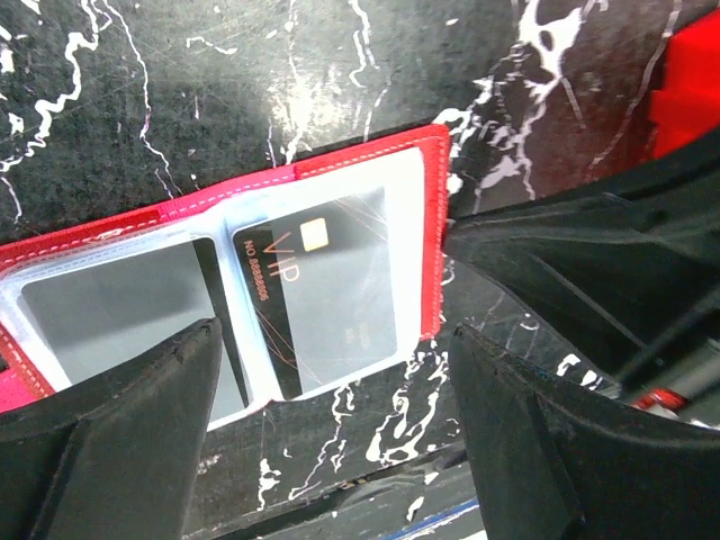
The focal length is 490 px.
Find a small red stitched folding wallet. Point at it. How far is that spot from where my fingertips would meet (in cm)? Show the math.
Where the fingertips would meet: pixel (332, 332), depth ≈ 14.9 cm
Small red stitched folding wallet: pixel (294, 252), depth ≈ 16.6 cm
Forward = object depth − fingertip depth = 16.6 − 14.9 = 1.7 cm
Right of the fingertips ≈ -1.3 cm
Down from the fingertips ≈ -2.5 cm
Straight-line distance = √(forward² + right² + down²) = √(1.7² + (-1.3)² + (-2.5)²) = 3.3 cm
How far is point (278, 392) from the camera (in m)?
0.203
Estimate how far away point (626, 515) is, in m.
0.060
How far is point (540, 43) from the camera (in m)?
0.172
